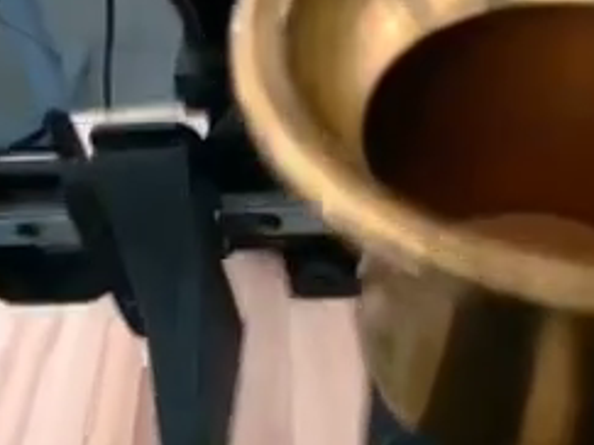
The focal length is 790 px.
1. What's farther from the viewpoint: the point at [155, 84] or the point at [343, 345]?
The point at [155, 84]
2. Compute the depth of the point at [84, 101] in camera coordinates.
88.2 inches
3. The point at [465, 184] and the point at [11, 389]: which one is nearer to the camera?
The point at [465, 184]
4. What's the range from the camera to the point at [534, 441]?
2.4 inches
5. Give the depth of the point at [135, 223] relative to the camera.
6.7 inches
